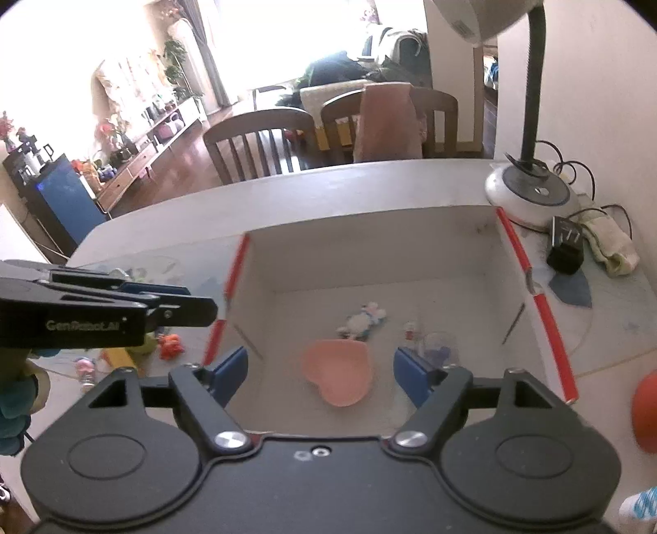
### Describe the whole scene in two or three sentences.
A black gripper is held over a pale table, where a shallow white box with red edging contains a pink heart-shaped dish and a few small items. A desk lamp stands at the far right of the table, with cables and a black power adapter near its base. Behind the table are wooden chairs and a bright living area with a low cabinet along the left wall.

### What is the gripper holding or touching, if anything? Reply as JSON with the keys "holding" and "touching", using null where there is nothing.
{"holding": null, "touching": null}

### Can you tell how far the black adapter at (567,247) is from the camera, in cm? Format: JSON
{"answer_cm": 28.8}

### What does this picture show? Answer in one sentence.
It shows an open black gripper above a table in a home, facing a white box with red edges that has a few small objects inside.

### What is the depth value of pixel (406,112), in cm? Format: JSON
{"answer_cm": 83.2}

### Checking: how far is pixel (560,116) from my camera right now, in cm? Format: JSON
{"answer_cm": 47.4}

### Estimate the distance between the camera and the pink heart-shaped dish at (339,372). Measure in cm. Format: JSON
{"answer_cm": 28.2}

